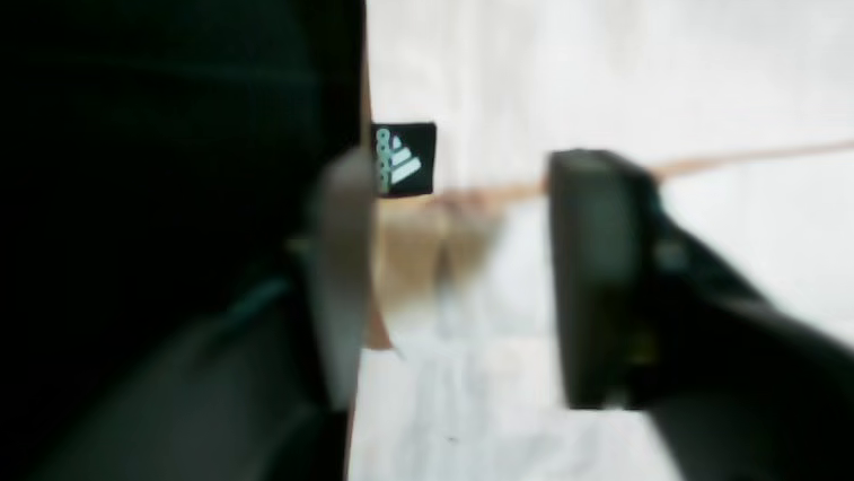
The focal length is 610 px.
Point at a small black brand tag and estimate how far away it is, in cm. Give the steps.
Position in the image: (402, 158)
Endpoints: (404, 123), (406, 197)
Size in the image = sqrt((406 - 404)^2 + (197 - 123)^2) = 74 px
Physical size: about 1.8 cm
Distance from the camera = focal length * physical size / size in the image = 610 * 1.8 / 74 = 14.8 cm
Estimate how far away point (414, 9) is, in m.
0.145
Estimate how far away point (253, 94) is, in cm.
16.6
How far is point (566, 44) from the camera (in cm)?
15.2
